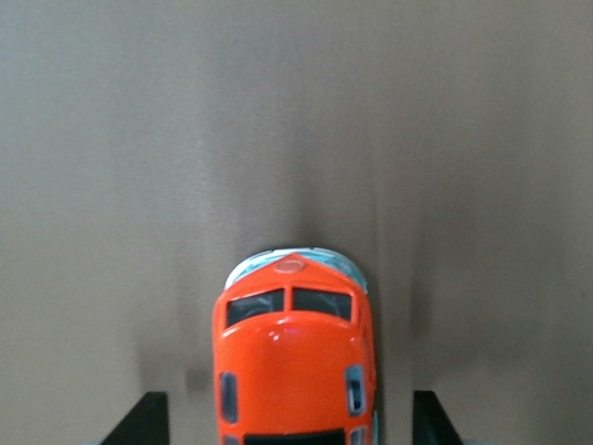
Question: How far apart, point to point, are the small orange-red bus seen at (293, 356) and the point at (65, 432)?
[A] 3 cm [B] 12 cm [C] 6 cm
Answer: B

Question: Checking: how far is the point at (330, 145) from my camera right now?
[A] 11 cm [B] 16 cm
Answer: B

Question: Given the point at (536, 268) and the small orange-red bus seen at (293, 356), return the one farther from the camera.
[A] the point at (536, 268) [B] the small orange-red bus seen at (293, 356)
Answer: A

